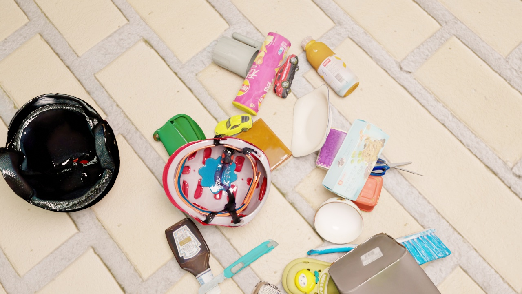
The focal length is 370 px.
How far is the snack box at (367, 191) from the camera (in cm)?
90.6
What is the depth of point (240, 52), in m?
0.974
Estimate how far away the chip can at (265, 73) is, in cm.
97.8
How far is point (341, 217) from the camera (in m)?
0.861
